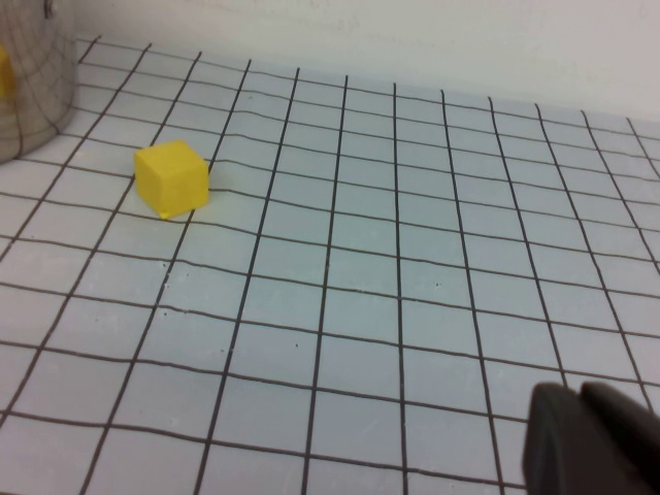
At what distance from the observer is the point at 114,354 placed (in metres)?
0.371

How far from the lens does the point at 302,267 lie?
1.488 ft

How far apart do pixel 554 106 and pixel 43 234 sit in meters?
0.565

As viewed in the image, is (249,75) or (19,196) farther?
(249,75)

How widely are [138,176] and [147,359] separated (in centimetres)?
16.0

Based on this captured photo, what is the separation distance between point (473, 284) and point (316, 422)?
0.179 metres

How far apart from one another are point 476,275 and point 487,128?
242 mm

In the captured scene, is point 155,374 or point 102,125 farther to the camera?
point 102,125

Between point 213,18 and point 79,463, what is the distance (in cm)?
51.8

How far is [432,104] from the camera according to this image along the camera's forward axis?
2.238 ft

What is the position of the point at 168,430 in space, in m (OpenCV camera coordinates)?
(-0.086, 0.092, 0.341)

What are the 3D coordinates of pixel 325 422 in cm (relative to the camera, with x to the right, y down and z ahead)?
(-0.2, 9.3, 36.0)

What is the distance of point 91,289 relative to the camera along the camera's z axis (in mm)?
406

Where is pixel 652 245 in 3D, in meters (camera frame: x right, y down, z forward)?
(0.282, -0.013, 0.550)

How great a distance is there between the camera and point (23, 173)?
484 millimetres

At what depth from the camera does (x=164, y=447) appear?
1.095 feet

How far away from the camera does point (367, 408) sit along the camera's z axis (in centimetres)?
37.1

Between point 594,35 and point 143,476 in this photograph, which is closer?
point 143,476

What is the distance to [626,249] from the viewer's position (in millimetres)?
541

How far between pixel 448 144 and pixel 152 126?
11.13 inches

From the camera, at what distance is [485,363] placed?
41.4 centimetres

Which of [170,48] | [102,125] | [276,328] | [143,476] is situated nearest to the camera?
[143,476]

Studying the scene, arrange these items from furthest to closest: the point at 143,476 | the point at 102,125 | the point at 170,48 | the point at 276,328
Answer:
the point at 170,48 > the point at 102,125 > the point at 276,328 > the point at 143,476
